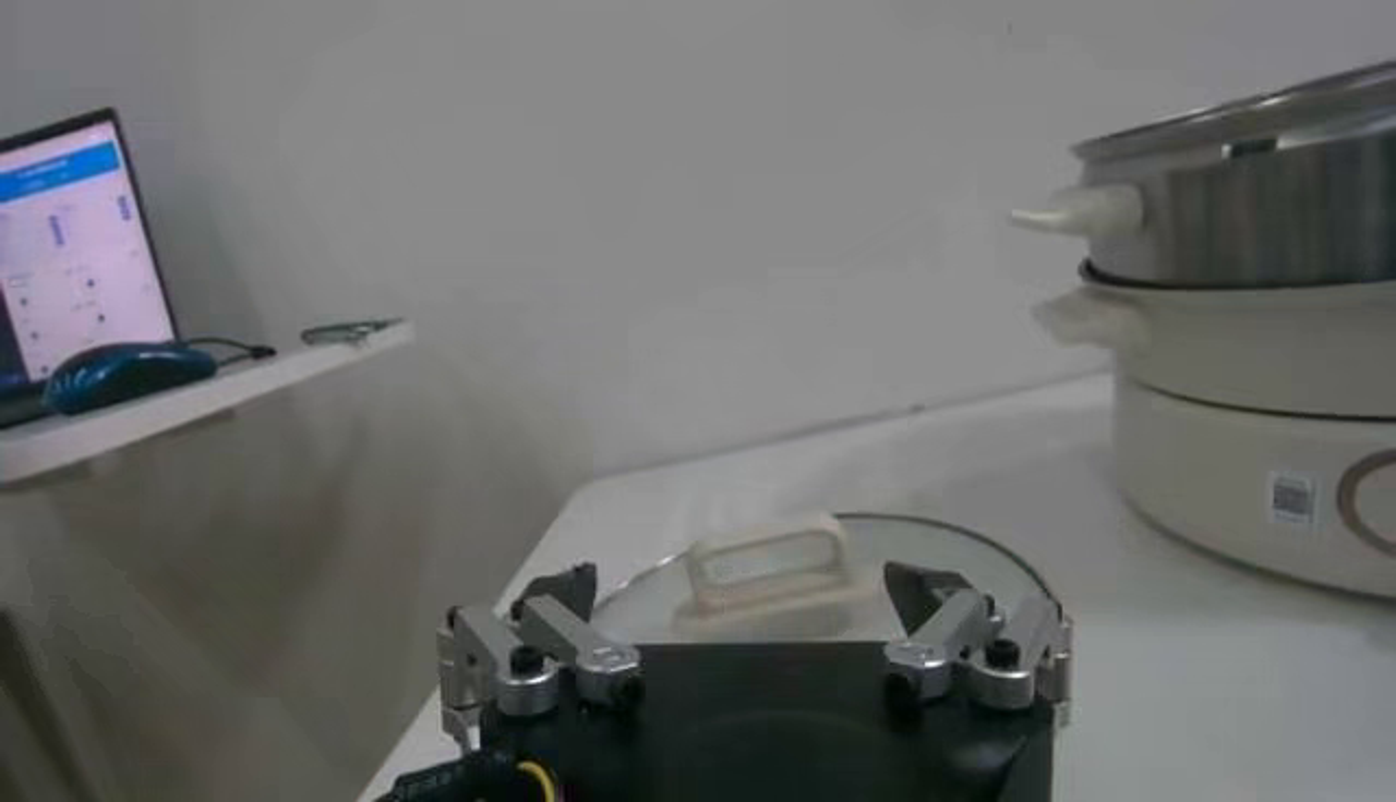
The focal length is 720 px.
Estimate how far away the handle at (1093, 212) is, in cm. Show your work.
Real size ≈ 6.7 cm
Edge pixels: (1011, 212), (1144, 212)
Size in the image = 1144 − 1011 = 133 px
Depth = focal length × real size / size in the image = 720 × 6.7 / 133 = 36.3 cm
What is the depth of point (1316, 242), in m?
0.282
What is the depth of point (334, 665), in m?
0.894
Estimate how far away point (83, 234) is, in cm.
68.9
